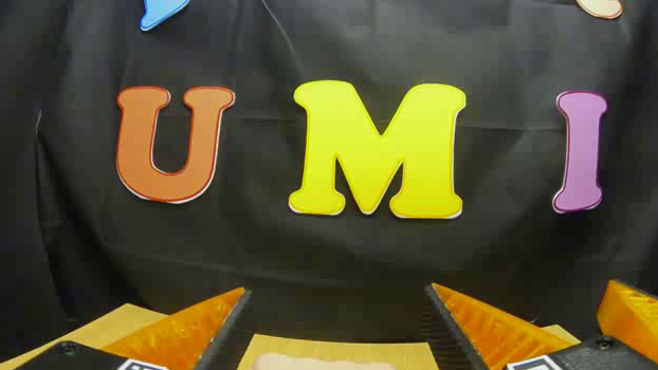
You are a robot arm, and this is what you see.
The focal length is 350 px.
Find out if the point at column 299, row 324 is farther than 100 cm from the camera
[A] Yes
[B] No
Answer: B
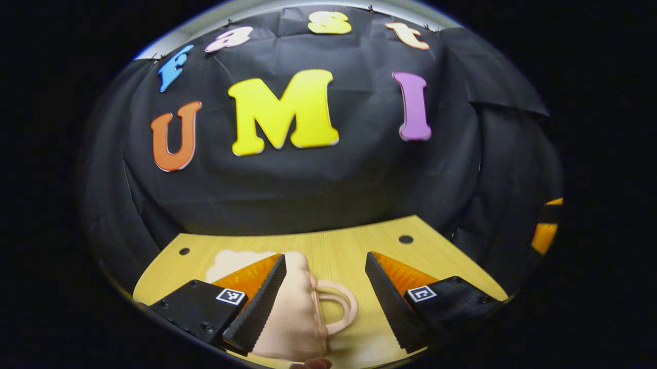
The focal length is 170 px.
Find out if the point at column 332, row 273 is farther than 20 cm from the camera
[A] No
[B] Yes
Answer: B
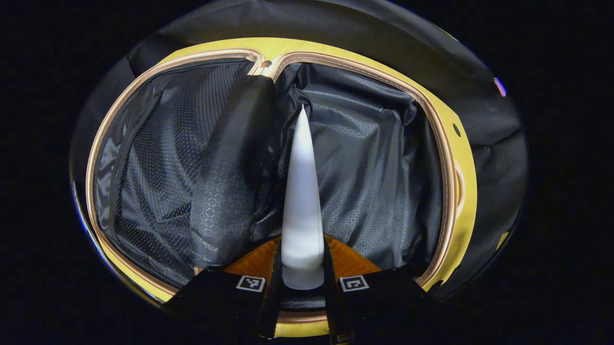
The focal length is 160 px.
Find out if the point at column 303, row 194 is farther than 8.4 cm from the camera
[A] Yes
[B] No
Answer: A
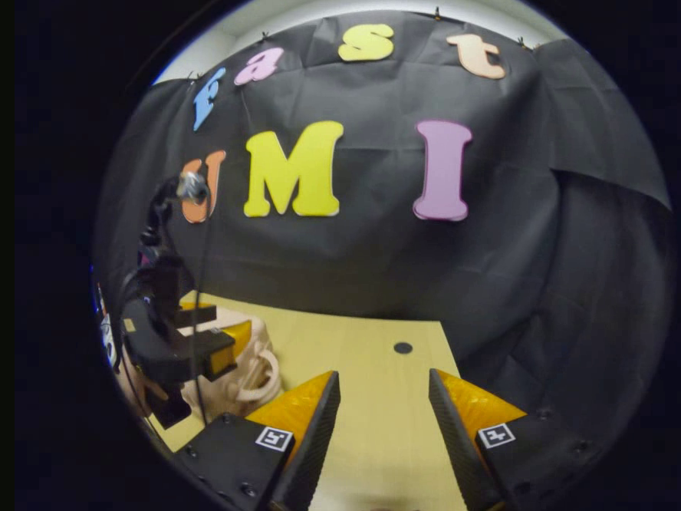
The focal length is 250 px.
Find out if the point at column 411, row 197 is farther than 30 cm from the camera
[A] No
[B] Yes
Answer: B
